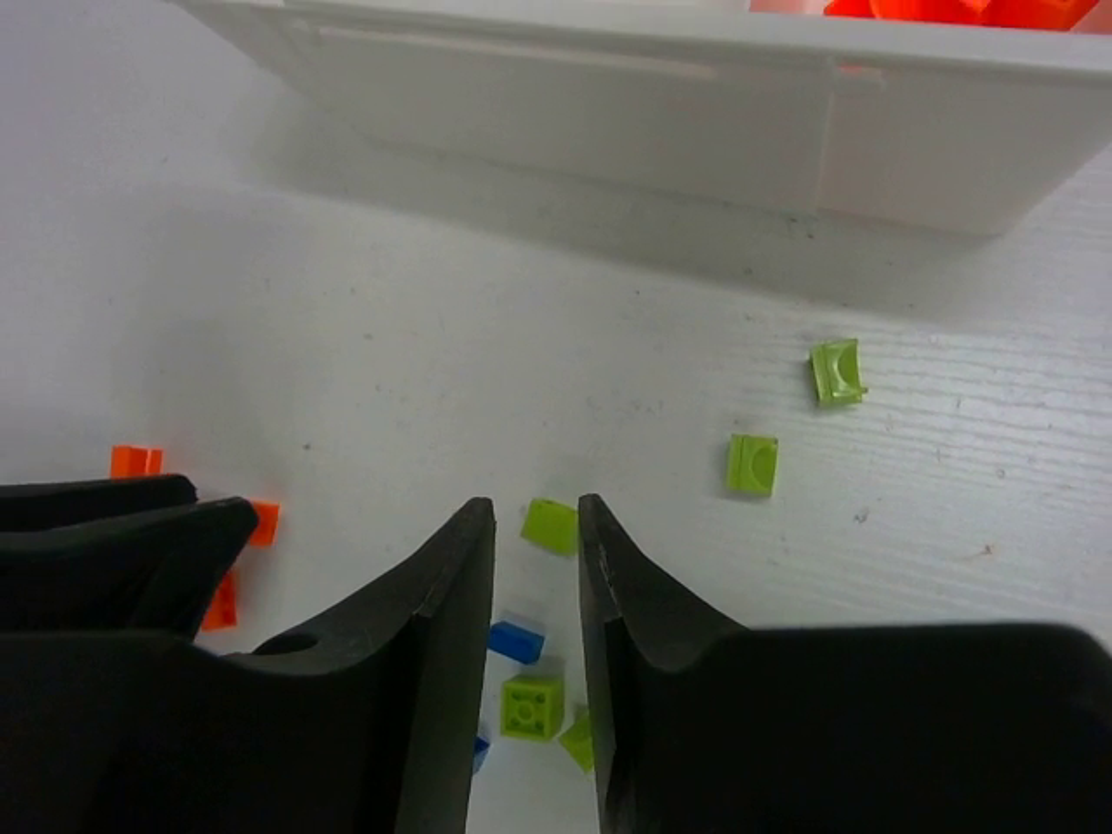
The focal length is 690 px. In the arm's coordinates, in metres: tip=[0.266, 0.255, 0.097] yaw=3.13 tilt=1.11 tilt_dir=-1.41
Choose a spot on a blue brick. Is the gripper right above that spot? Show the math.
Blue brick: at (511, 642)
Spot straight below the gripper: (624, 528)
Gap right in the image: about -0.036 m
Gap up in the image: about -0.035 m
Image right, in the arm's axes = (cos(yaw), sin(yaw)) = (cos(3.13), sin(3.13)) = (-1.000, 0.012)
Image up, in the arm's axes = (-sin(yaw), cos(yaw)) = (-0.012, -1.000)
Move = gap right * image right + gap up * image up = -0.036 * (-1.000, 0.012) + (-0.035) * (-0.012, -1.000) = (0.036, 0.035) m
Target = tip + move = (0.266, 0.255) + (0.036, 0.035) = (0.302, 0.290) m
Distance to move = sqrt(0.036^2 + 0.035^2) = 0.050 m
Lined up (within 0.02 m)? 0.050 >= 0.02, so no
